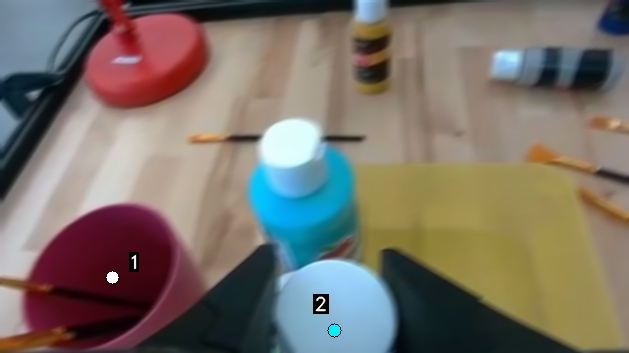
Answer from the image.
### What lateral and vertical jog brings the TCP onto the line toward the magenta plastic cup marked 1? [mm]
left: 111 millimetres, down: 71 millimetres

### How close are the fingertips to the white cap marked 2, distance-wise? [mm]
24 millimetres

